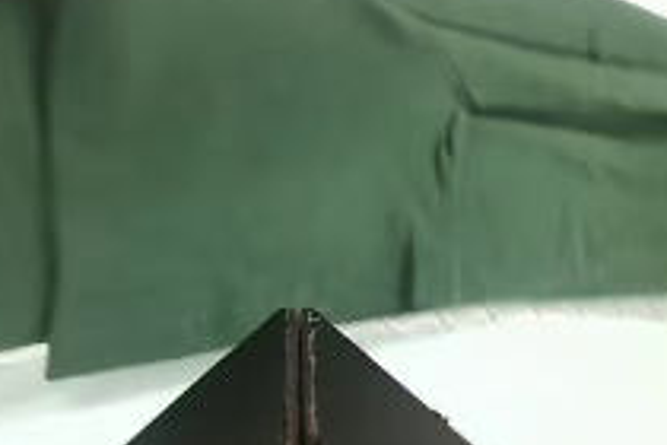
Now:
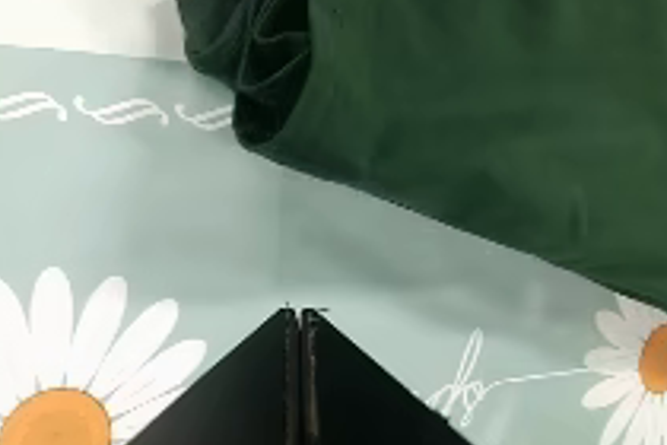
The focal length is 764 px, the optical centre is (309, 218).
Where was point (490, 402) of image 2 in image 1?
out of view
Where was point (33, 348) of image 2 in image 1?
out of view
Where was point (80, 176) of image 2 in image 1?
[82, 411]
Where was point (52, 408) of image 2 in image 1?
out of view
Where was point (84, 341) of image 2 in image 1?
out of view
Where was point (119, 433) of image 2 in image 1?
out of view
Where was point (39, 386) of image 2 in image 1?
out of view
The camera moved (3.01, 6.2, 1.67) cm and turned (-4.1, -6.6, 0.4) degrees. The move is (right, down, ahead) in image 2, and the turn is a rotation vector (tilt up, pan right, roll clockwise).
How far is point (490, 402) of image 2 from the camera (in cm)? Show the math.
Same point in image 1: out of view, so can't triangulate
Depth: about 34.9 cm
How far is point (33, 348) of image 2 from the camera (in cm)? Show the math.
Same point in image 1: out of view, so can't triangulate
Depth: about 25.4 cm
